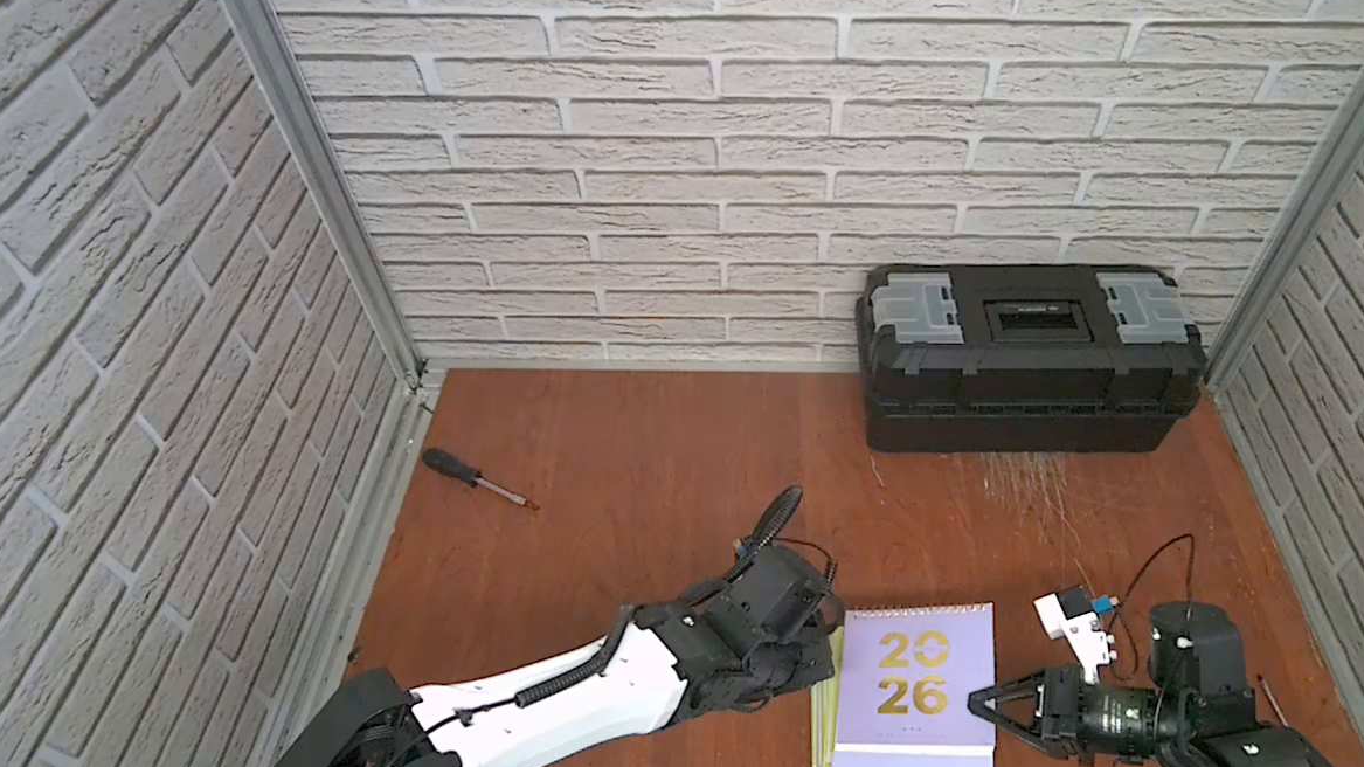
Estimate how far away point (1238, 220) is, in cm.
109.4
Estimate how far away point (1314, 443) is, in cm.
106.1
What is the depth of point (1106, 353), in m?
1.01
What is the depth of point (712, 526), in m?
1.07
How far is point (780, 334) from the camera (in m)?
1.24
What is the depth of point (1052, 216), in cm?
109.2
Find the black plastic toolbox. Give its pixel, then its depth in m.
(956, 358), 1.015 m
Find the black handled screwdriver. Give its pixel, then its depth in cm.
(437, 458), 111.0 cm
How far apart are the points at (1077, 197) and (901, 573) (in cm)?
52.4
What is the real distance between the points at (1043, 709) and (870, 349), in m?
0.49
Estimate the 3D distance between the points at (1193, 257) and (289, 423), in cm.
115.6
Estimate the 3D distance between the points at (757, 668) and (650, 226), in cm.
64.3
